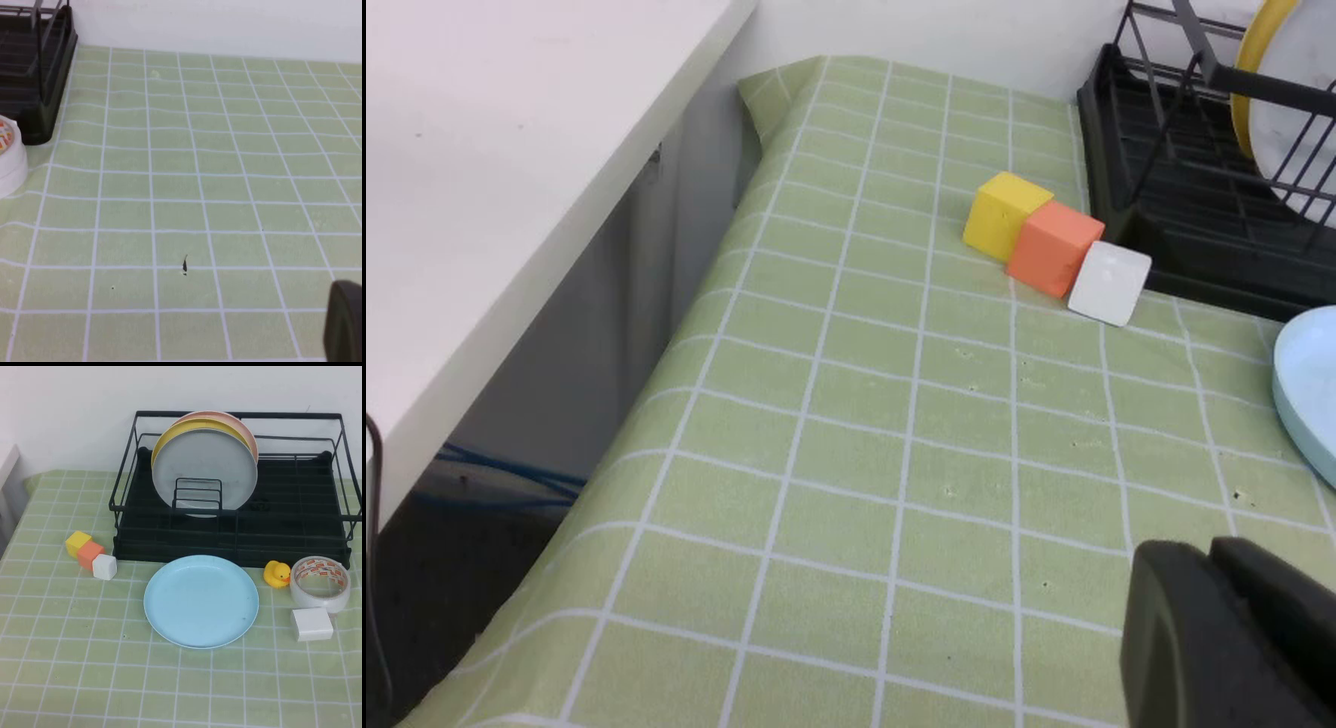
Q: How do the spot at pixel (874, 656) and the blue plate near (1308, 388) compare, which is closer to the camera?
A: The nearer to the camera, of the spot at pixel (874, 656) and the blue plate near (1308, 388), is the spot at pixel (874, 656).
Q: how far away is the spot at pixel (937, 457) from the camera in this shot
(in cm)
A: In this image, the depth of the spot at pixel (937, 457) is roughly 40.2 centimetres.
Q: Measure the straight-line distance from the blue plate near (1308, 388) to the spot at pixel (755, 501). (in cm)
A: The direct distance between the blue plate near (1308, 388) and the spot at pixel (755, 501) works out to 31.1 centimetres.
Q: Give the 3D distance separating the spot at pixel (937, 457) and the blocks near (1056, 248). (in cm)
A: A straight line from the spot at pixel (937, 457) to the blocks near (1056, 248) would be 16.8 centimetres long.
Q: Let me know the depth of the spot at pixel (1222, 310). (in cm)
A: The spot at pixel (1222, 310) is at a depth of 53.7 centimetres.
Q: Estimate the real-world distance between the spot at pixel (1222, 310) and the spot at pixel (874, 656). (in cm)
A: The spot at pixel (1222, 310) and the spot at pixel (874, 656) are 33.2 centimetres apart.
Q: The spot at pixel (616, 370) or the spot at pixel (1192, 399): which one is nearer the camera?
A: Looking at the spot at pixel (616, 370) and the spot at pixel (1192, 399), what sits nearer the lens is the spot at pixel (1192, 399).
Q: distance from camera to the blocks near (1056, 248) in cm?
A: The distance from the camera to the blocks near (1056, 248) is 50.7 centimetres.
